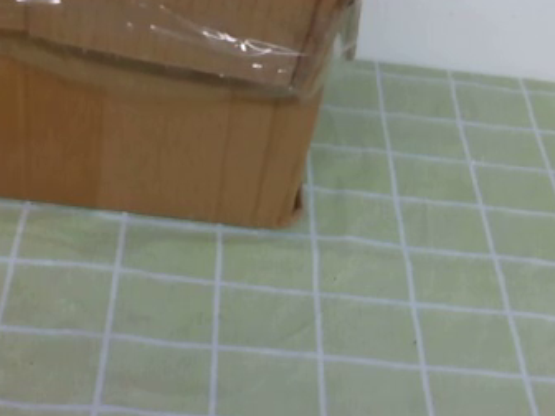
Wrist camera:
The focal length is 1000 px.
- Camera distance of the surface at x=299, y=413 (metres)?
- 0.439 m
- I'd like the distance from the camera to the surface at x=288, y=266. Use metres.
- 0.508 m
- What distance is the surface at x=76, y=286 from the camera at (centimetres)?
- 47.4 cm
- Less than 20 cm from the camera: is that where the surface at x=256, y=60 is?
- No
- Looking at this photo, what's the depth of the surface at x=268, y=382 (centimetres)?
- 44.9 cm
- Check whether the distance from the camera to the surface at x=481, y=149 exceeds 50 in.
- No
